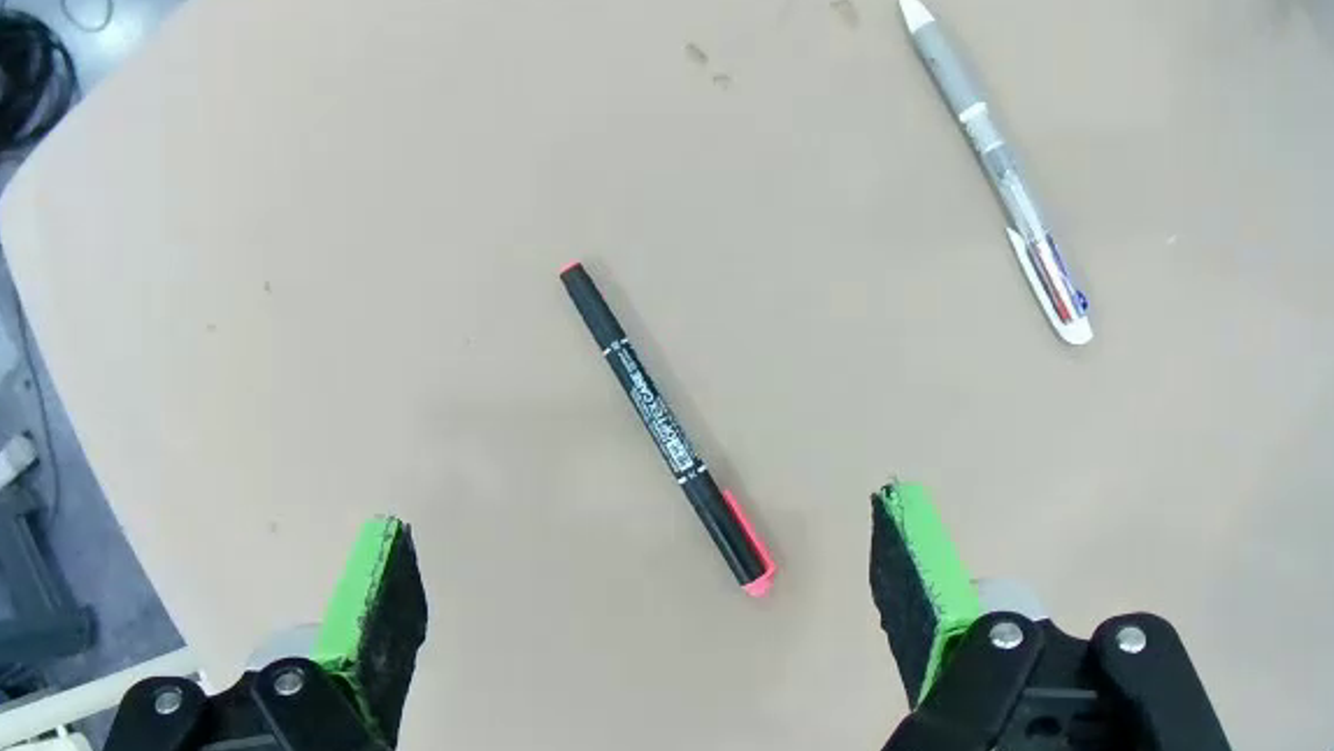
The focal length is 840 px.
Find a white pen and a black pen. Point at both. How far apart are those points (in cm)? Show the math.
White pen: at (993, 163), depth ≈ 27.4 cm
Black pen: at (665, 428), depth ≈ 28.2 cm
Gap across the image ≈ 14.8 cm
Depth gap = 28.2 - 27.4 = 0.8 cm
Distance = sqrt(gap across the image^2 + depth gap^2) = sqrt(14.8^2 + 0.8^2) = 14.8 cm
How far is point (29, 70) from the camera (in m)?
1.399
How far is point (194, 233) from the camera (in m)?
0.330
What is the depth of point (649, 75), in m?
0.303
